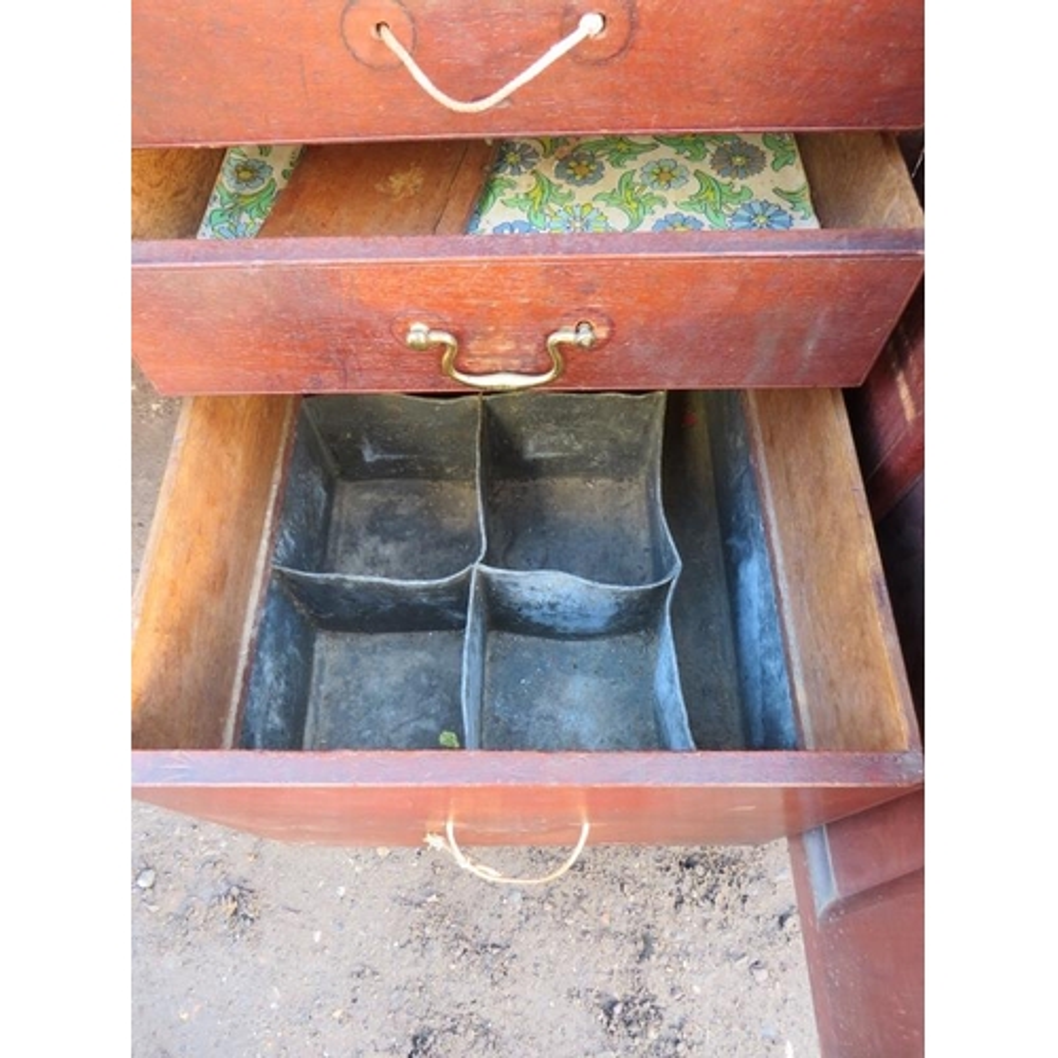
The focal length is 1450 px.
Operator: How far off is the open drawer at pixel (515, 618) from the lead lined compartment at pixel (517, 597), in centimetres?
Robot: 2.9
